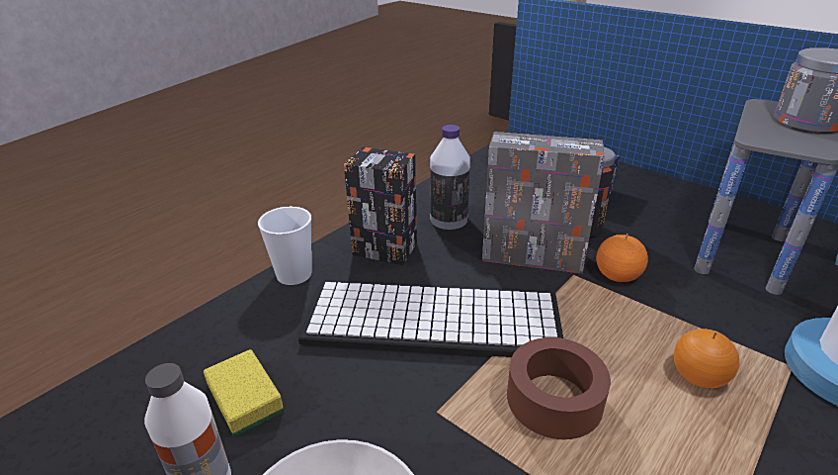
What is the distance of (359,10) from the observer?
5411 millimetres

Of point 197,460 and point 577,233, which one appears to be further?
point 577,233

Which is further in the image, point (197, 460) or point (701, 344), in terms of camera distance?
point (701, 344)

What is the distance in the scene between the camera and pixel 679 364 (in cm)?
67.3

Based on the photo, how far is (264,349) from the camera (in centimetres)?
74.8

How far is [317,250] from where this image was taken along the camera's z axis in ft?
3.102

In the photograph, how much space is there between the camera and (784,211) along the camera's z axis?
929 mm

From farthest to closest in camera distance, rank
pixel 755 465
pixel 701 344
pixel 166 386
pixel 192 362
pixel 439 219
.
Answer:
1. pixel 439 219
2. pixel 192 362
3. pixel 701 344
4. pixel 755 465
5. pixel 166 386

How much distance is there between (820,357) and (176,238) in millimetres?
2099

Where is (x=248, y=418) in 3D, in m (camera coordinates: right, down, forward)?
(-0.196, 0.207, 0.629)

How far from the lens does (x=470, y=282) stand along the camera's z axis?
0.866 meters

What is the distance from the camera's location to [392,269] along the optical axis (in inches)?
35.33

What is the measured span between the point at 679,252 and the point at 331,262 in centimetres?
58.7

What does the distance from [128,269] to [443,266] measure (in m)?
1.565

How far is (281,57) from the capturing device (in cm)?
437.2

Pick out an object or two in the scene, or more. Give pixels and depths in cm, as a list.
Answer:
- box (381, 204): 85.5 cm
- cup (290, 244): 81.6 cm

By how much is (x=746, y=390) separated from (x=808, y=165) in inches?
16.62

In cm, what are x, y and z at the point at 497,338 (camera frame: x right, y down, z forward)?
(10.5, 13.5, 73.3)
